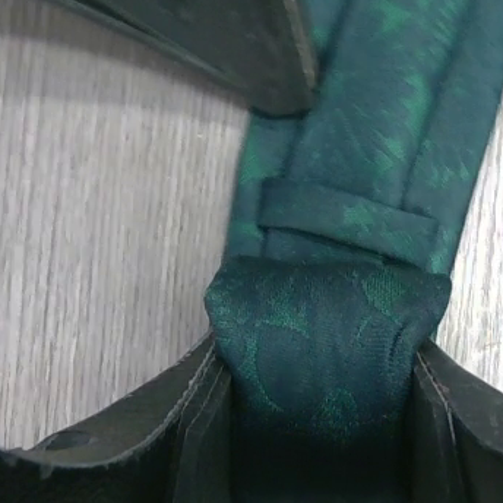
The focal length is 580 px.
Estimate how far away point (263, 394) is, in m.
0.111
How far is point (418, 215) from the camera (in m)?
0.153
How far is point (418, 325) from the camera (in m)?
0.122
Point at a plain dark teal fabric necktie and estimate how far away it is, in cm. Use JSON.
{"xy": [326, 296], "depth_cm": 12.1}
